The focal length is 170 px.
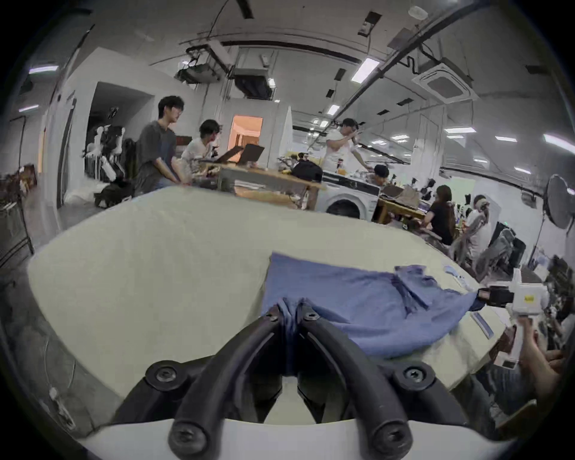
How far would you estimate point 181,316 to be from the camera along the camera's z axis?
0.234 m

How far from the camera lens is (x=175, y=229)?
0.484 meters

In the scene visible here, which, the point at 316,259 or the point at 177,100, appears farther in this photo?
the point at 177,100

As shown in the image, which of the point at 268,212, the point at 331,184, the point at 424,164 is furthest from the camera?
the point at 424,164

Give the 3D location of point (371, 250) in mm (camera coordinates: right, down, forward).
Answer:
(363, 88, 685)

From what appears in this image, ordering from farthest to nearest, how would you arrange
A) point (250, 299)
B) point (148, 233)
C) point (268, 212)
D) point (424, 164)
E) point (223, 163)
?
point (424, 164)
point (223, 163)
point (268, 212)
point (148, 233)
point (250, 299)

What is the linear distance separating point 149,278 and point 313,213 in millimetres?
982

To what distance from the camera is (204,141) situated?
4.841ft

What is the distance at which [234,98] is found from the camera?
4.843 meters

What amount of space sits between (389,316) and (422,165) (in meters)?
7.102

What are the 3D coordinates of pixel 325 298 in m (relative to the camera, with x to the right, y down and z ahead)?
(0.074, 0.134, 0.318)

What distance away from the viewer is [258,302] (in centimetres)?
31.6

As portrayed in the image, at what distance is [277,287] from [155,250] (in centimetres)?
33.6

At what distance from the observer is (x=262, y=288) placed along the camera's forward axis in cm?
35.6

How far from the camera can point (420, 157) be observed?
476.7 cm

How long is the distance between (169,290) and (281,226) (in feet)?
1.712

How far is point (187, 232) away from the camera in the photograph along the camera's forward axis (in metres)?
0.488

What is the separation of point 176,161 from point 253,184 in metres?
0.782

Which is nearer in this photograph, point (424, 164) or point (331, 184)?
point (331, 184)

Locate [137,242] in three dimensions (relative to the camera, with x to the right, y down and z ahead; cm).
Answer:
(-43.2, 3.3, 36.3)

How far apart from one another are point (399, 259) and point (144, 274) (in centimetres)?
90.4

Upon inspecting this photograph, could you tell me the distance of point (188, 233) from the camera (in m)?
0.490

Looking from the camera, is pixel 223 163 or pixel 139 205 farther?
pixel 223 163
